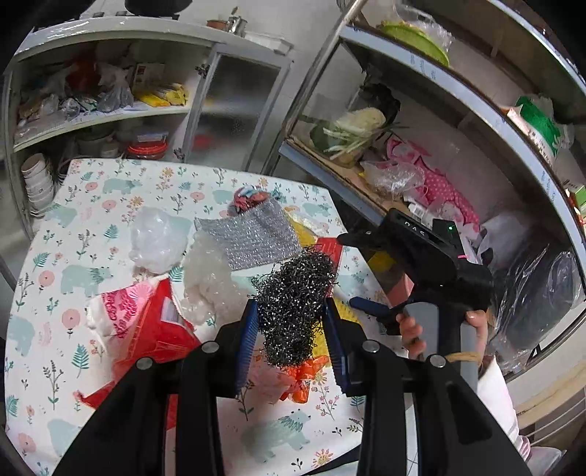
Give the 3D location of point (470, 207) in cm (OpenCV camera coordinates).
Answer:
(64.0, -15.0, 61.3)

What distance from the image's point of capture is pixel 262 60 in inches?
19.53

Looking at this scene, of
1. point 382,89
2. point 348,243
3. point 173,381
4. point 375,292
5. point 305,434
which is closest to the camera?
point 173,381

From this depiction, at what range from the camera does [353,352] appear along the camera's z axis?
0.250 ft

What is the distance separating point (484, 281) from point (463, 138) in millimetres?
769

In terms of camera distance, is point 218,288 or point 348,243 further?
point 348,243

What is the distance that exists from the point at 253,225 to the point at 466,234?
70.7cm

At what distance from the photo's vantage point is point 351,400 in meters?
0.191

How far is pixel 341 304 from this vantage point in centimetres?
26.7

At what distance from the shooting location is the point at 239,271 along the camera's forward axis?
0.259 m

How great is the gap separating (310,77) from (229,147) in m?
0.380

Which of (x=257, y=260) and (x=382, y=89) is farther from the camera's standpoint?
(x=382, y=89)

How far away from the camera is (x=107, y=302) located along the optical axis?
0.439 ft

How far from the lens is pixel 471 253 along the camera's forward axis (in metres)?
0.554

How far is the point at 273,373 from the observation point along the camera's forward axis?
0.156m

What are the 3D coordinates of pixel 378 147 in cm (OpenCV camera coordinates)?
(32.0, -37.6, 73.1)

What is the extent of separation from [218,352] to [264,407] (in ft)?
0.434

